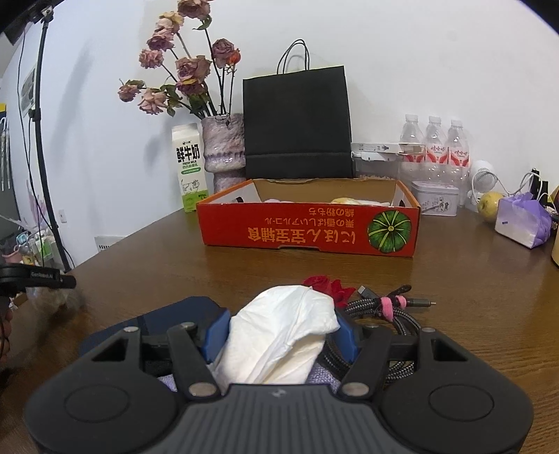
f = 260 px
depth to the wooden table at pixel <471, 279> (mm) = 255
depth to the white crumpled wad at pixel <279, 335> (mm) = 109
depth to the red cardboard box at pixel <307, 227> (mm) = 346
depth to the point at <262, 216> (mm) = 360
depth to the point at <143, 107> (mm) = 487
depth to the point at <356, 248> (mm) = 339
